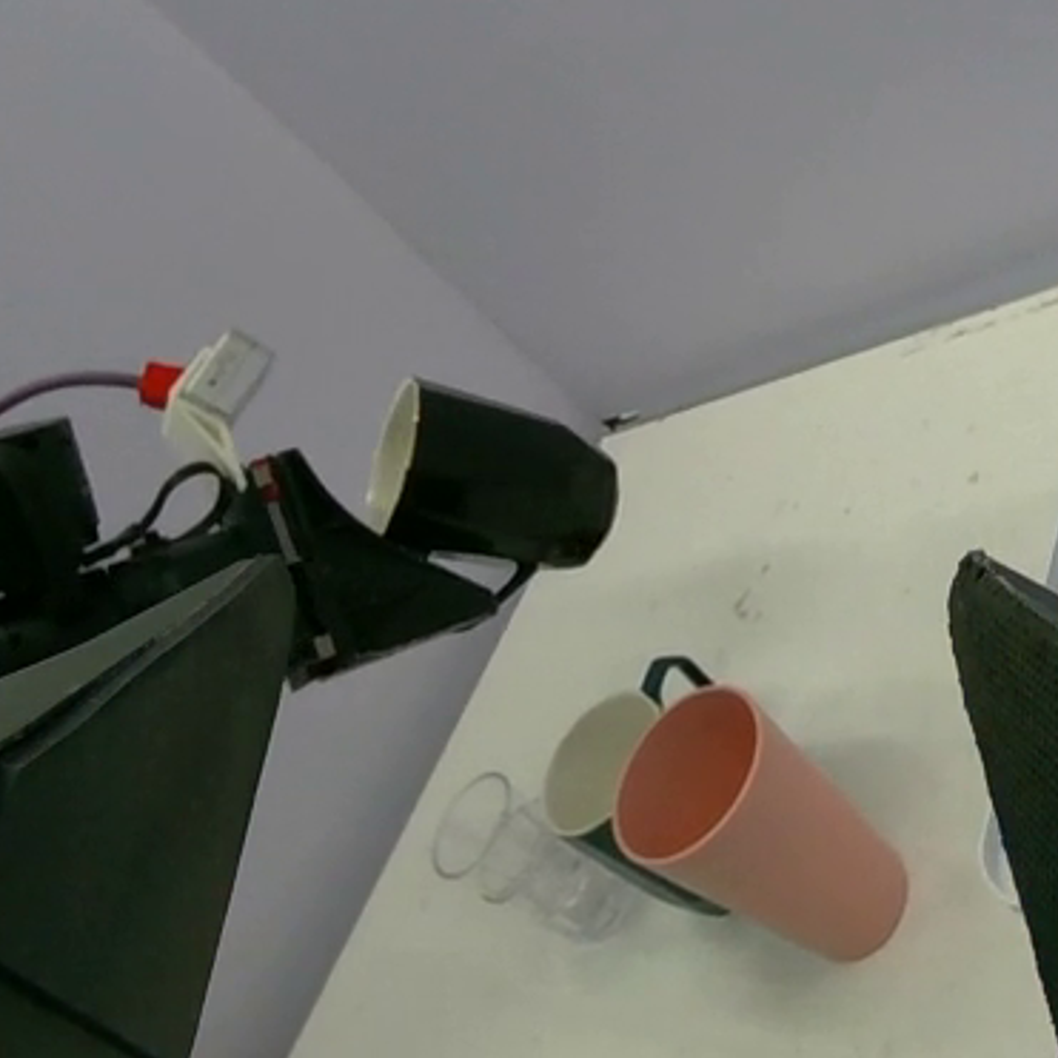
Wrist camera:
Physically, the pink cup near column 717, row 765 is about 141 millimetres in length.
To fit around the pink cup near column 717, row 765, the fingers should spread 73 millimetres.
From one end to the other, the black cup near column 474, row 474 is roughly 117 millimetres.
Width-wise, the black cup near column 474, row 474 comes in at 70 millimetres.
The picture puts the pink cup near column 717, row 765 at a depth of 539 millimetres.
